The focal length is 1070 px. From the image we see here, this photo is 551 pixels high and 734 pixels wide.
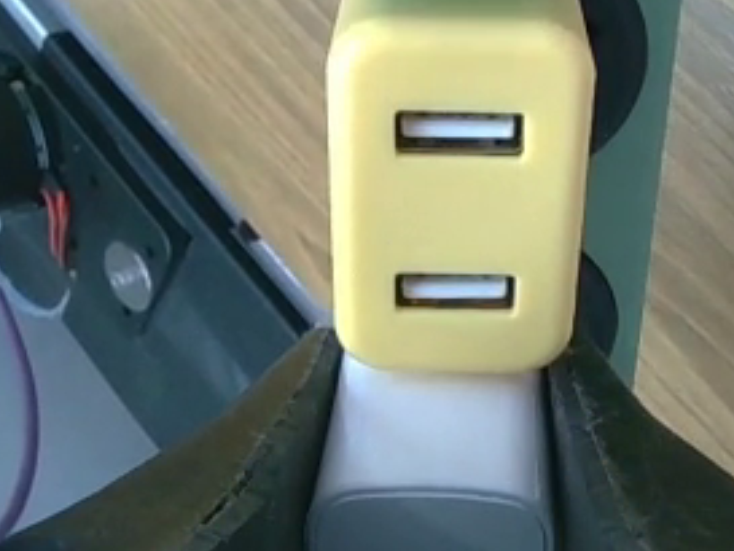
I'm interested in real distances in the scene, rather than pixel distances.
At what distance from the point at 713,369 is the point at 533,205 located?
0.19m

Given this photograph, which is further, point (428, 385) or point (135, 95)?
point (135, 95)

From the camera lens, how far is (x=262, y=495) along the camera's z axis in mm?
90

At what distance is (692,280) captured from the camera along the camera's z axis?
26.7 centimetres

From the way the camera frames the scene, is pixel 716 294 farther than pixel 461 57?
Yes

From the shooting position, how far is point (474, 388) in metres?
0.11

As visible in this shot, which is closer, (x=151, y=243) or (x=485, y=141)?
(x=485, y=141)

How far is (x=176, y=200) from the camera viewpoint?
41.6 cm

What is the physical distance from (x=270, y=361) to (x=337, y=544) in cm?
33.7

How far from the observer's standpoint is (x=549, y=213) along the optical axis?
10.2 cm

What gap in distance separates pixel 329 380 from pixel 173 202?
1.016 ft

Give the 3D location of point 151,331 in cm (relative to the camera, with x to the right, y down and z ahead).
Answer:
(-8.9, 2.3, 45.9)

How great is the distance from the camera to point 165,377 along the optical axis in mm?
465

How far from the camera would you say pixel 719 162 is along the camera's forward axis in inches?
9.81

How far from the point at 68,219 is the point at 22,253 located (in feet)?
0.20

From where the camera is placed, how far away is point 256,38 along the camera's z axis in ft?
1.16

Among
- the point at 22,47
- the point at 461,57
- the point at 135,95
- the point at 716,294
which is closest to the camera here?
the point at 461,57

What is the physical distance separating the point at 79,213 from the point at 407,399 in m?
0.37

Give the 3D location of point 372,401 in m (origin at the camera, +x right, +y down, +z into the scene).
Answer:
(0.001, 0.013, 0.112)

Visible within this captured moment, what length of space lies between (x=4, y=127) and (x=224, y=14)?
12.3cm

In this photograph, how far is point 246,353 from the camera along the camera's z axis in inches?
16.54

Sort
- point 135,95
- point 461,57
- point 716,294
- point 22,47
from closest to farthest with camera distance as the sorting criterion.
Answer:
point 461,57 → point 716,294 → point 135,95 → point 22,47

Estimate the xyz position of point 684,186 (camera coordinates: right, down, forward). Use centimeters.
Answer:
(7.9, -2.2, 25.8)
